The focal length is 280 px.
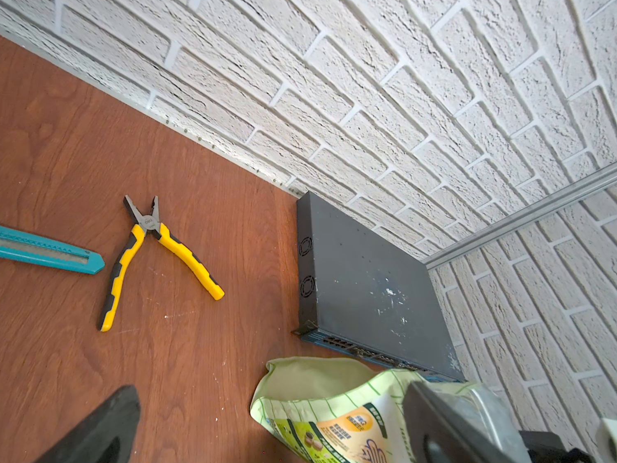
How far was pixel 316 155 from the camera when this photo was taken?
59.6cm

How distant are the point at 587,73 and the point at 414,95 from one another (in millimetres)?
292

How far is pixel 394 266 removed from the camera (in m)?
0.682

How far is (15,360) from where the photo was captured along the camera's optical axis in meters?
0.205

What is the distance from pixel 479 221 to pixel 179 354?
835mm

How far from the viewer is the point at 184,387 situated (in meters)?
0.290

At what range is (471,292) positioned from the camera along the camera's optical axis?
0.859m

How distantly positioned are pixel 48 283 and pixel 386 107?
56.3 centimetres

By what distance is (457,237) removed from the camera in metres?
0.879

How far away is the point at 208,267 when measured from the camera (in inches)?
15.08

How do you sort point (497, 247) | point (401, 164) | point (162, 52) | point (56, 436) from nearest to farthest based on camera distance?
1. point (56, 436)
2. point (162, 52)
3. point (401, 164)
4. point (497, 247)

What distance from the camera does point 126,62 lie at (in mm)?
412

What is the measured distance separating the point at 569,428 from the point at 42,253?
97.0 cm

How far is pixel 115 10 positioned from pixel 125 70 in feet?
0.252

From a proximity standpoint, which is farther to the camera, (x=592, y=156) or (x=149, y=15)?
(x=592, y=156)

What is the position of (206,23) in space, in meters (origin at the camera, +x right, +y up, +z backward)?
(-0.151, 0.285, -0.394)

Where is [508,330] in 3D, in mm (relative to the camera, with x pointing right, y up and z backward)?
(502, -237, -771)

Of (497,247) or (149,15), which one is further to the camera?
(497,247)

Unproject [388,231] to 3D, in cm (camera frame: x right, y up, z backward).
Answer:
(22.2, -0.1, -82.7)

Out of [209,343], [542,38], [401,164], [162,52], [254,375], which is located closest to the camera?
[209,343]

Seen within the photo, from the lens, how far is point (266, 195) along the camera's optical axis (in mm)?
558

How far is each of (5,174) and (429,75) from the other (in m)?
0.616

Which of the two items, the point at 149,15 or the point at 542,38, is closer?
the point at 149,15
